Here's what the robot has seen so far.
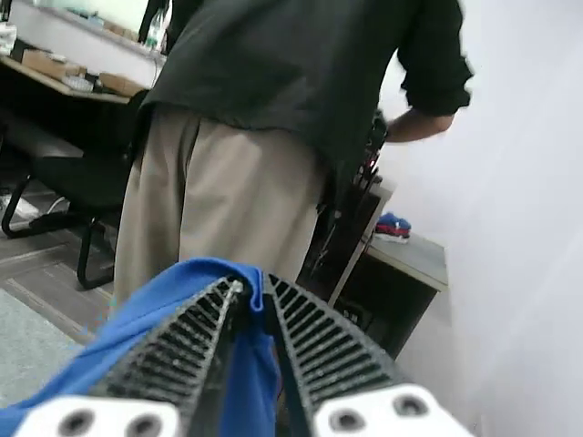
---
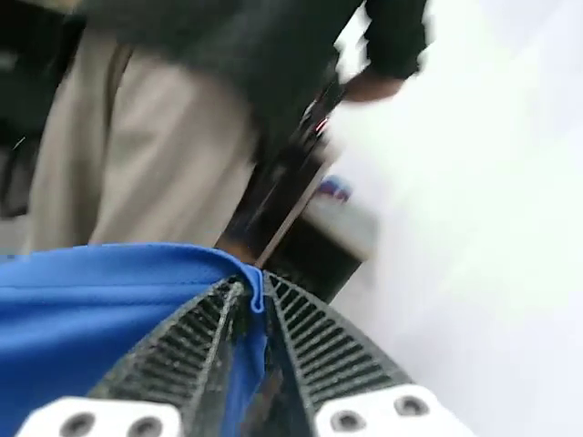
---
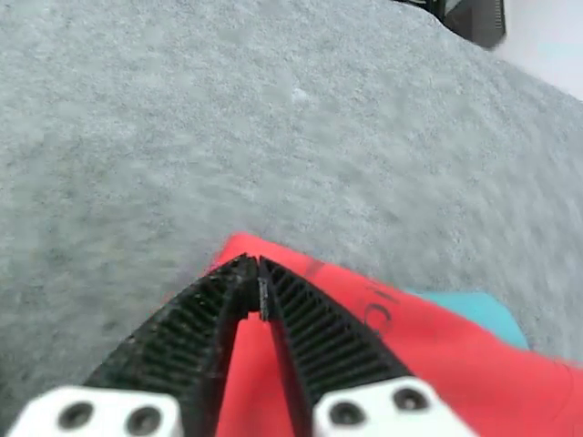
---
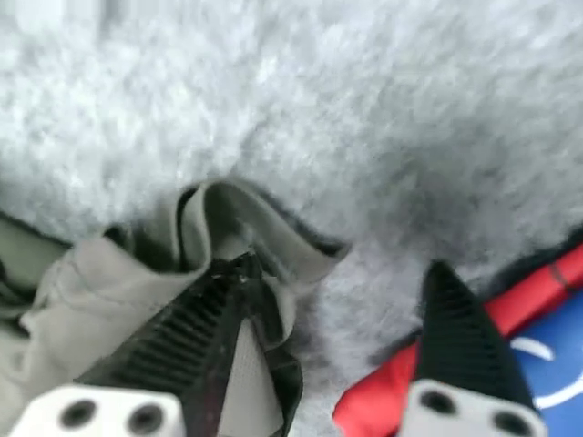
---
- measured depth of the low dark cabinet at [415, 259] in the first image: 1.3 m
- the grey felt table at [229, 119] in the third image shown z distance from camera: 0.2 m
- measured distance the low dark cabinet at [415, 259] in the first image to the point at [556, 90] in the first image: 0.7 m
